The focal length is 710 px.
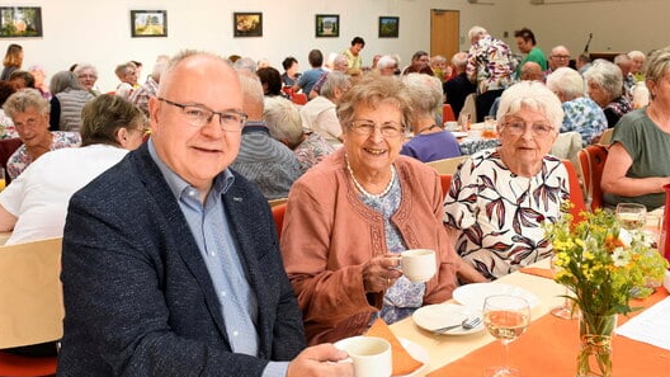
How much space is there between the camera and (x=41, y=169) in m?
2.65

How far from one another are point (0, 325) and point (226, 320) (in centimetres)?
103

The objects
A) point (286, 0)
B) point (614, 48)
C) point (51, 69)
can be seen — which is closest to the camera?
point (51, 69)

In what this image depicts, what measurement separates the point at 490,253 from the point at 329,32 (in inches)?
446

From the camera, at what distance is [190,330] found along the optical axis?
1558 millimetres

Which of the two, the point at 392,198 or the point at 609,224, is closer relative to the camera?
the point at 609,224

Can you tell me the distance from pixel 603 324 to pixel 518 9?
18.0m

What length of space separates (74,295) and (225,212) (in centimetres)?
44

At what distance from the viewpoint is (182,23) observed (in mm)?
11019

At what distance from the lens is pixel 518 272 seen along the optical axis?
230cm

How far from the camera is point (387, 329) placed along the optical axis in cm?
177

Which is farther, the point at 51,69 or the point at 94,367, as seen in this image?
the point at 51,69

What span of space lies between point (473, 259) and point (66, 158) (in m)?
1.60

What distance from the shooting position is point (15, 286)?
226 cm

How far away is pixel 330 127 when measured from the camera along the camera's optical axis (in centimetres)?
567

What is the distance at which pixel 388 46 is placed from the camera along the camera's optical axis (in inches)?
586

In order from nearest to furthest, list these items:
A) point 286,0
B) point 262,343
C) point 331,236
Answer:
point 262,343 → point 331,236 → point 286,0

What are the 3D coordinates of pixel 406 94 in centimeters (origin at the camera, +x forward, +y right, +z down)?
(243, 25, -32)

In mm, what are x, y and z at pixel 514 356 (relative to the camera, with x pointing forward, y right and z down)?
(1675, 413, 386)

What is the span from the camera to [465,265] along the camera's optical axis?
103 inches

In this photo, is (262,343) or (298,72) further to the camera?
(298,72)

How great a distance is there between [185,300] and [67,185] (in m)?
1.29

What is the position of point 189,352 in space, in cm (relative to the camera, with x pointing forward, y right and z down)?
(143, -29, 33)
